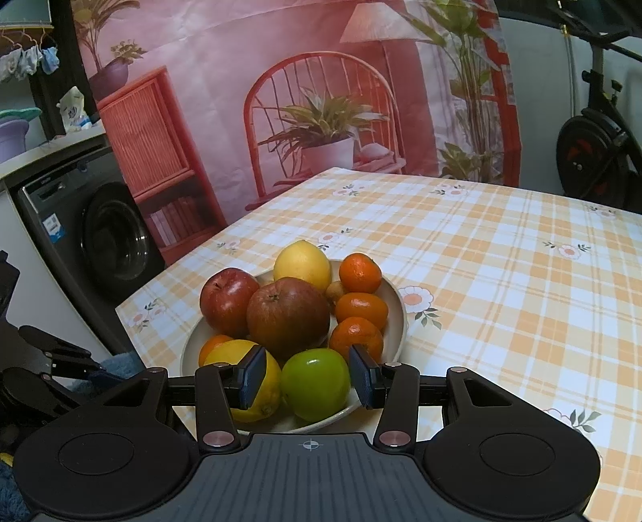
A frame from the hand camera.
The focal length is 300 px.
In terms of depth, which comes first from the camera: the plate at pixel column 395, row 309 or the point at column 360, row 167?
The plate at pixel column 395, row 309
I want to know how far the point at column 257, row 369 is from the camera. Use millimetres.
115 millimetres
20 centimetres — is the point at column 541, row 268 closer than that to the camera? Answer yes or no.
No
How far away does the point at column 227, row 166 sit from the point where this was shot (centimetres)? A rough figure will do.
69 centimetres
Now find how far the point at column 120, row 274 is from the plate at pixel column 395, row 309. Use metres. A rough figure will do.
1.11 metres
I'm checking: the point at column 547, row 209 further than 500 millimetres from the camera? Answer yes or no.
No
